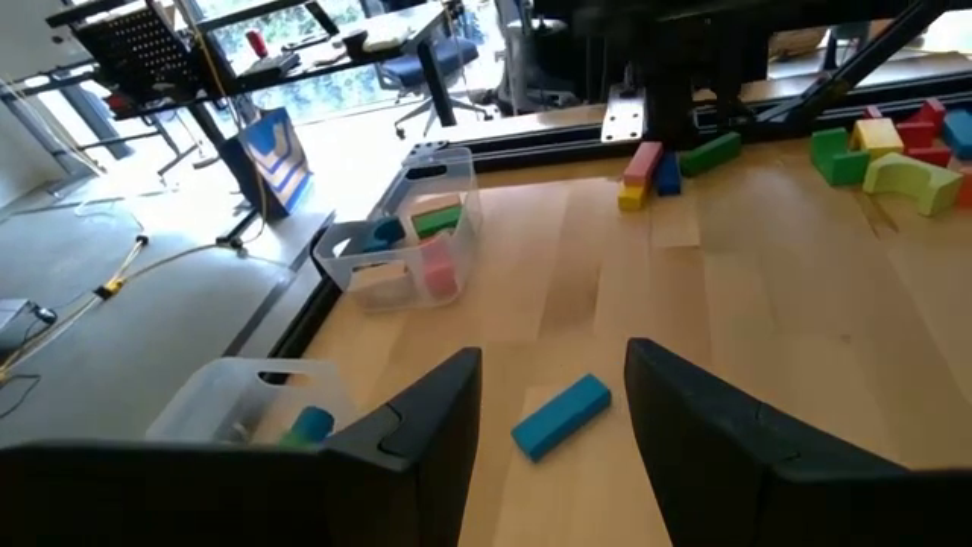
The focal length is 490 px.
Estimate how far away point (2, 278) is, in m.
3.027
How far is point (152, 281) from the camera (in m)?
2.557
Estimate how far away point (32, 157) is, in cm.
380.8
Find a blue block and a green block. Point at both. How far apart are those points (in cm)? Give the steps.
Blue block: at (582, 401), depth ≈ 35.7 cm
Green block: at (723, 149), depth ≈ 55.5 cm
Difference in the image plane ≈ 30.8 cm
Depth difference = 55.5 − 35.7 = 19.8 cm
Total distance = √(difference in the image plane² + depth difference²) = √(30.8² + 19.8²) = 36.6 cm
